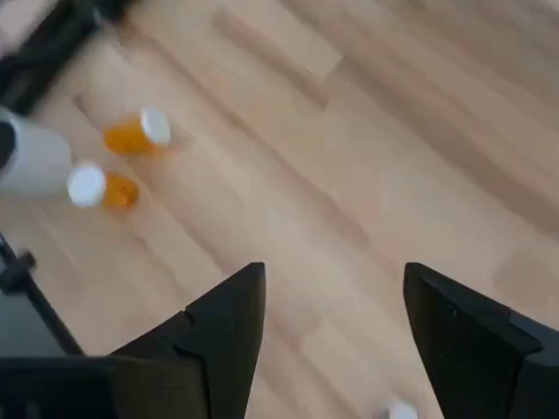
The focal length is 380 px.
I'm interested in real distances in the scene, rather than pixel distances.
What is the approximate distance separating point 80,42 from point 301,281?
0.445 m

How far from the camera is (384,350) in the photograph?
1.193ft

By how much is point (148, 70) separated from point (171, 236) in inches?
8.81

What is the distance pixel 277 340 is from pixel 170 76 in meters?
0.350

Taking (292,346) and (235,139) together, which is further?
(235,139)

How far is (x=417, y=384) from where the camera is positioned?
0.350 m

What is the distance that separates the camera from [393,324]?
1.199ft

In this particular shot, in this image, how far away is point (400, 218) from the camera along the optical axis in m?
0.380

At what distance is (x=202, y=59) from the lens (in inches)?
18.96

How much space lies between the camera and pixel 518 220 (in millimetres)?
347

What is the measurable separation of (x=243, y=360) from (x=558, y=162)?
0.389m

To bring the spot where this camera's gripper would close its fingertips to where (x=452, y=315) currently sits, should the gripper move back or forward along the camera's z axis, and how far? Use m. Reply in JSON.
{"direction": "back", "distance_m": 0.032}

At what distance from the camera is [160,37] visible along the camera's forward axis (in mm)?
507

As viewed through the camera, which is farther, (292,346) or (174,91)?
(174,91)

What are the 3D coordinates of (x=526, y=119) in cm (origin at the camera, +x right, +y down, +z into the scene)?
(24.6, -9.0, 35.9)

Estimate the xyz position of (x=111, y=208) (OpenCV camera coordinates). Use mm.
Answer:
(-210, -1, 487)

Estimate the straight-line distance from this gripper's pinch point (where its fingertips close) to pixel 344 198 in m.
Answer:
0.299

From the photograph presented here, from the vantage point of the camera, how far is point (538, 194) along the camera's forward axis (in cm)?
34.5

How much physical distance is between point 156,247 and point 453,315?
1.391 ft

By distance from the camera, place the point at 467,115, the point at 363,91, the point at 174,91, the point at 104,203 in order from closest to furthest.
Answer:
the point at 467,115 → the point at 363,91 → the point at 104,203 → the point at 174,91

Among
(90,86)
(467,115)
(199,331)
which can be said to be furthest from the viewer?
(90,86)

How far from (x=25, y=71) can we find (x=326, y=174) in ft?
1.381

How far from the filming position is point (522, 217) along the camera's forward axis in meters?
0.346

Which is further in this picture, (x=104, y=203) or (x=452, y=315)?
(x=104, y=203)

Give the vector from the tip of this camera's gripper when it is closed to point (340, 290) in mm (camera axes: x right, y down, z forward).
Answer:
(46, 64, 278)

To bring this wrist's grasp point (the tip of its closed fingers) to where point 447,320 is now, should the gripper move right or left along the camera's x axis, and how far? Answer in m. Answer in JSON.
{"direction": "right", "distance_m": 0.019}

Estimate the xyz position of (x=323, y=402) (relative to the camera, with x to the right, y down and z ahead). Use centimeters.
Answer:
(4.4, 19.3, 37.3)
